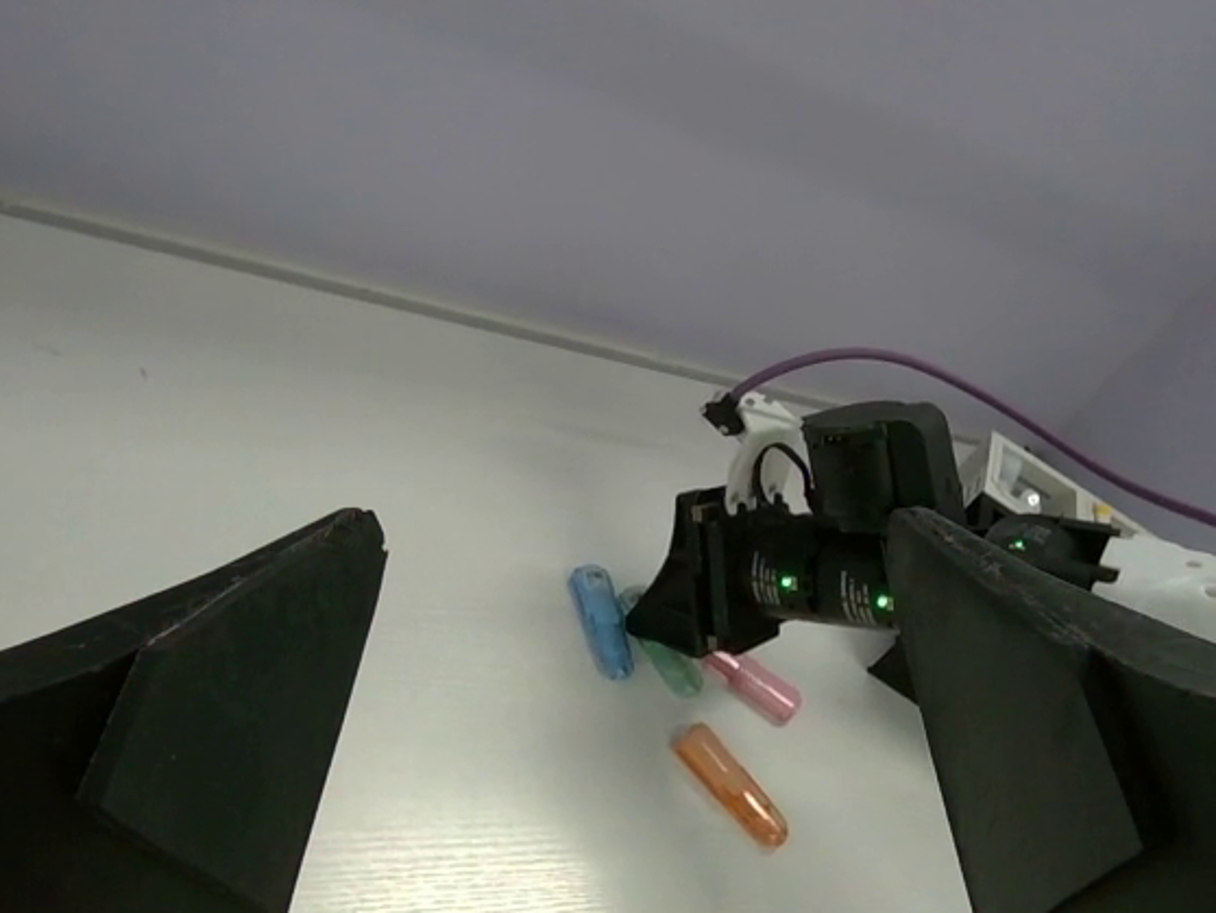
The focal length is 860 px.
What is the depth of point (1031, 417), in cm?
104.7
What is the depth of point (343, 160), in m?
0.667
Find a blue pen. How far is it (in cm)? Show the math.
Pixel: (593, 591)
Edge pixels: (584, 565), (622, 679)
Size in the image = sqrt((622 - 584)^2 + (679 - 565)^2) = 120 px
Physical size ≈ 8.3 cm
Depth = focal length * physical size / size in the image = 860 * 8.3 / 120 = 59.5 cm
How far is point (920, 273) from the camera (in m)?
0.857
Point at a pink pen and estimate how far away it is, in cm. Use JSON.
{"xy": [772, 696], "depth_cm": 57.3}
